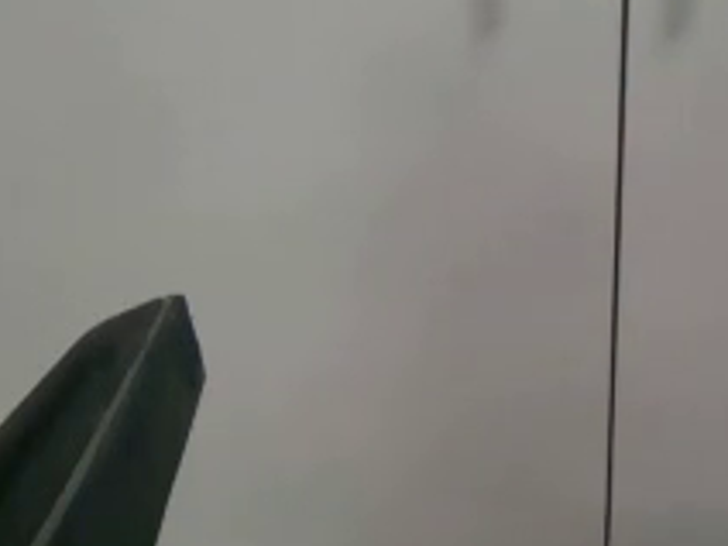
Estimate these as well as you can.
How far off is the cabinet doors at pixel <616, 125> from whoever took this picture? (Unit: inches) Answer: 19.7 inches
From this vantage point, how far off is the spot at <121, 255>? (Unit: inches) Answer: 22.9 inches
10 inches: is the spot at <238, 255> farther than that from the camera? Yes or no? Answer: yes
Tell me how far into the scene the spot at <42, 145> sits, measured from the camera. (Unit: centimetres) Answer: 54.8 centimetres
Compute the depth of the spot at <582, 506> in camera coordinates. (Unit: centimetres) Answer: 66.3 centimetres
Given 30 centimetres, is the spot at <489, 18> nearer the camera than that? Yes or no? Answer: no
